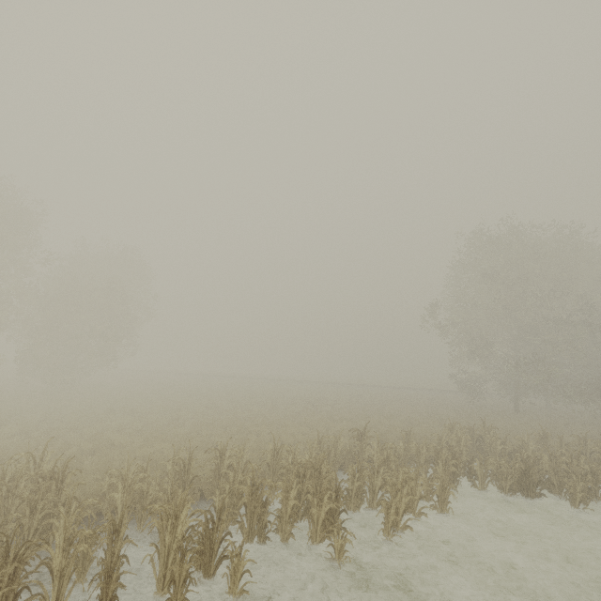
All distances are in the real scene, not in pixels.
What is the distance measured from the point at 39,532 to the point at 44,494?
0.88 meters

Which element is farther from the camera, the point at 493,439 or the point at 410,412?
the point at 410,412

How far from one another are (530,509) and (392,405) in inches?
671

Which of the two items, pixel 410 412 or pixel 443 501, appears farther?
pixel 410 412

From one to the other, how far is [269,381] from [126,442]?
3268 cm

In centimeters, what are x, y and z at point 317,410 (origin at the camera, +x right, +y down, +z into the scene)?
(135, 859, 2339)

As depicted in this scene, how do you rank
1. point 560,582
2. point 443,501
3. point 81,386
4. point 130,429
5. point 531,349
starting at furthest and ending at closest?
point 81,386
point 531,349
point 130,429
point 443,501
point 560,582

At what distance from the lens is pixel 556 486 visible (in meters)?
11.5

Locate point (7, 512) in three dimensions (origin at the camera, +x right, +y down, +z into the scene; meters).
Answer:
(-6.63, 4.80, 6.81)

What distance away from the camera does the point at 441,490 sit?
9.74m

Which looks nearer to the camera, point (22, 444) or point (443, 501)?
point (443, 501)

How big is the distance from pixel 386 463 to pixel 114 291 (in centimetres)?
2910

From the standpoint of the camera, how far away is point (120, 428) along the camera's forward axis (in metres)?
16.2

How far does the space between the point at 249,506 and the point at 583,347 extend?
1184 inches

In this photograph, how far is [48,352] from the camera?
84.8 feet

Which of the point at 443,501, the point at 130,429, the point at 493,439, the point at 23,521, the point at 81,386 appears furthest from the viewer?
the point at 81,386

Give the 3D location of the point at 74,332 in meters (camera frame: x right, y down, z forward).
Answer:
(-20.37, 2.92, 27.11)

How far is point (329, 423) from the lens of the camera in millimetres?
19125

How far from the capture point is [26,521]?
6539mm

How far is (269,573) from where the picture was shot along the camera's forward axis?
23.1ft

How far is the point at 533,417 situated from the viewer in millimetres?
25328

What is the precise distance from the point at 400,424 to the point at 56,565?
61.1 feet

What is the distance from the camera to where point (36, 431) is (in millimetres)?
15461
